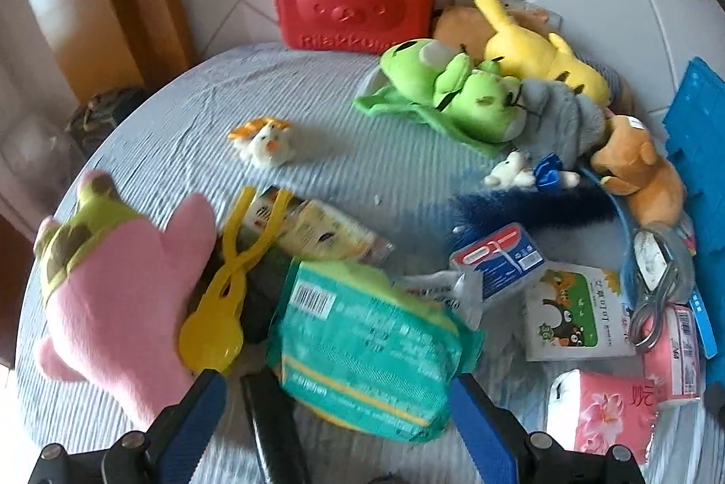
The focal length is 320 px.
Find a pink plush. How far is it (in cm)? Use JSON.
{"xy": [127, 295], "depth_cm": 20.6}
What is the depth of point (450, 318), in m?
0.21
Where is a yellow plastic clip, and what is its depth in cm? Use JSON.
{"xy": [226, 295], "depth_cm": 25.1}
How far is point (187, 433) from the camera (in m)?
0.08
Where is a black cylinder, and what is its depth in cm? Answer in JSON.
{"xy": [283, 467], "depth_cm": 20.7}
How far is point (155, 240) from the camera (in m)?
0.23
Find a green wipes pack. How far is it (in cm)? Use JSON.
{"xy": [366, 347], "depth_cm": 20.9}
